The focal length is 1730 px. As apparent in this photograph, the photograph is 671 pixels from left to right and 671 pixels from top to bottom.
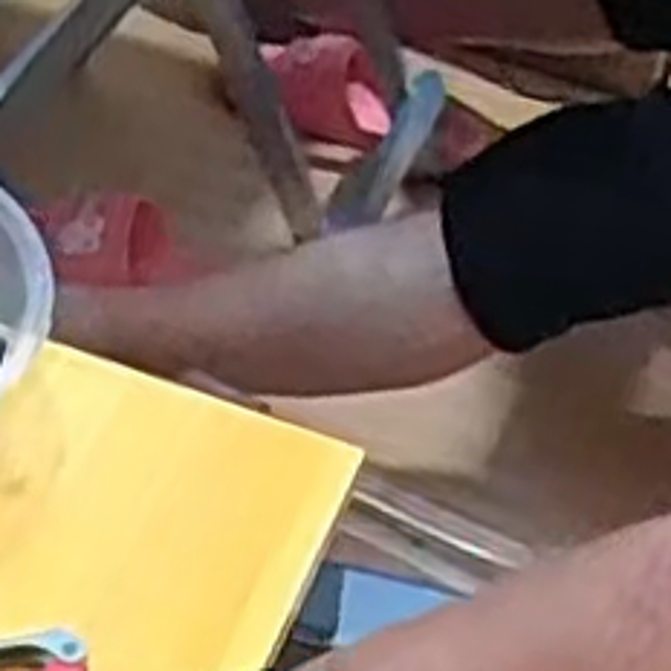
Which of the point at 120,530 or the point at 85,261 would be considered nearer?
the point at 120,530

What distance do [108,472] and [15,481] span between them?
0.098 ft

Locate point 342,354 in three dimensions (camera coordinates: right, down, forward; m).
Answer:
(0.004, 0.012, 1.107)

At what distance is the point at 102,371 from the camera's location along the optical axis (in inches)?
20.67

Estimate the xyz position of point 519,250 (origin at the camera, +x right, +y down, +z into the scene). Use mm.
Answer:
(107, -50, 1032)

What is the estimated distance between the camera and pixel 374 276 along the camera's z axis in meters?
1.078

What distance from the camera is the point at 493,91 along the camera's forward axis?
1592mm

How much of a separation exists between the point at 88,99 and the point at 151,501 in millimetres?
917

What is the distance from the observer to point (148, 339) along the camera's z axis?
1.110 m

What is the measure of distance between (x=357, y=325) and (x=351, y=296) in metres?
0.020

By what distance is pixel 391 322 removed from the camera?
3.572 feet

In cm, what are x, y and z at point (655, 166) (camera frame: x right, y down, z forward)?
(17.8, -9.5, 99.6)

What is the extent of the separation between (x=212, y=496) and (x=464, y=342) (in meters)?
0.584

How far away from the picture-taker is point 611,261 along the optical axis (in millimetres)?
1031

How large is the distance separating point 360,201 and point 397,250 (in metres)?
0.415

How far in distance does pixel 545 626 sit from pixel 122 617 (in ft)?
0.561

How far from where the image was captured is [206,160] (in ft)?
4.679

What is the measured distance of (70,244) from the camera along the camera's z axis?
1.283 metres

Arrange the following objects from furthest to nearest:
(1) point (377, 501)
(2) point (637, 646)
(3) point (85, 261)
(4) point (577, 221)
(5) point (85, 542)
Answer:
(3) point (85, 261), (4) point (577, 221), (1) point (377, 501), (5) point (85, 542), (2) point (637, 646)

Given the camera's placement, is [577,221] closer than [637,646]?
No

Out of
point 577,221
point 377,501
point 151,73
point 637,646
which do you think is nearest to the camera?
point 637,646

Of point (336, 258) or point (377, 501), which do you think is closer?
point (377, 501)

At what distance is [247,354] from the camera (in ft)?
3.665
